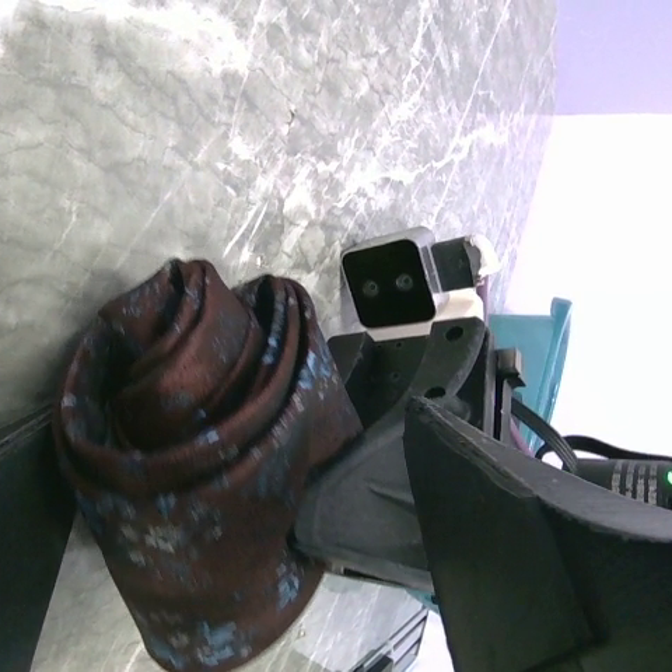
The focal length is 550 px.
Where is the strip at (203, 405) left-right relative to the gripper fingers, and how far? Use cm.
Left by 0.8 cm
